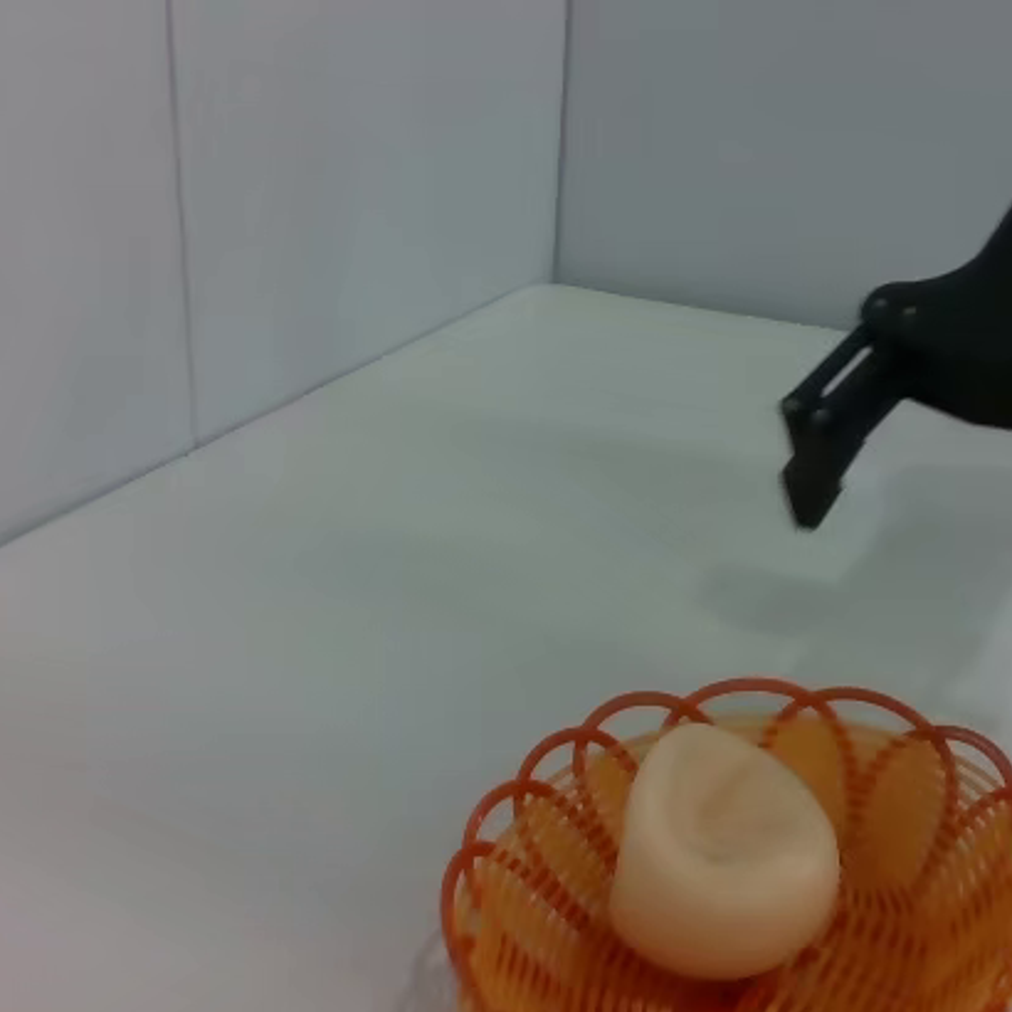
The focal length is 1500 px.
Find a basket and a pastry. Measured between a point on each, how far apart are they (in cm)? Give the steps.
Basket: at (956, 953), depth: about 34.6 cm
Pastry: at (724, 847), depth: about 34.6 cm
Offset across the image: about 5.8 cm
Depth offset = 34.6 - 34.6 = 0.0 cm
Distance = sqrt(offset across the image^2 + depth offset^2) = sqrt(5.8^2 + 0.0^2) = 5.8 cm
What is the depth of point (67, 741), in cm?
44.3
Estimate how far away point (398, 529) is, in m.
0.595
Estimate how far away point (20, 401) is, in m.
0.560
